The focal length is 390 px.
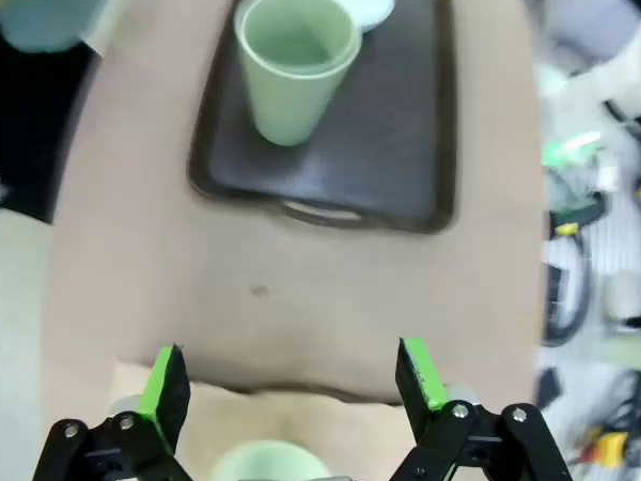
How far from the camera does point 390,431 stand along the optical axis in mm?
368

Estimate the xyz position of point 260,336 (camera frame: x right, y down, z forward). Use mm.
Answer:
(-61, 96, 379)

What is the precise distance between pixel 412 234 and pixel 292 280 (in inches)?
5.62

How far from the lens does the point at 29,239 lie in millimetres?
1107

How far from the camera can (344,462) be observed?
36.5cm

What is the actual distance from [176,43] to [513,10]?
0.533 meters

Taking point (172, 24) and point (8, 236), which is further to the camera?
point (8, 236)

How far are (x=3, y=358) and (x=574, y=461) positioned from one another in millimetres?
1728

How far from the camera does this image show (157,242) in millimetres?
373

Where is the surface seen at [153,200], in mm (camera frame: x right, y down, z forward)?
(-174, -42, 377)

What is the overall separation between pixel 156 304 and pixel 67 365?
128 millimetres

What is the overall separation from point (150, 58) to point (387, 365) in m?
0.444

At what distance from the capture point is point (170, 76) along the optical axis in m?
0.397

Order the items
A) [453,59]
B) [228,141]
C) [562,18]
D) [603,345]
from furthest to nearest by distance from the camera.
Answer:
1. [562,18]
2. [603,345]
3. [453,59]
4. [228,141]

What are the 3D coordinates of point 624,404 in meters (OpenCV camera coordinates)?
(0.645, 0.345, 0.586)

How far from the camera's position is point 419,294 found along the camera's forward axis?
0.414 meters

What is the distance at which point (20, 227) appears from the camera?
1.104 meters

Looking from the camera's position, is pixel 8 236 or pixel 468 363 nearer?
pixel 468 363

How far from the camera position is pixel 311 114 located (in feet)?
1.092

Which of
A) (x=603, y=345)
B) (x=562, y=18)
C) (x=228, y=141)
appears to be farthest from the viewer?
(x=562, y=18)

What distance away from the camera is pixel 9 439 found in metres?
0.991

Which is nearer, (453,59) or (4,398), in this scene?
(453,59)

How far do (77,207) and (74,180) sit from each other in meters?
0.032
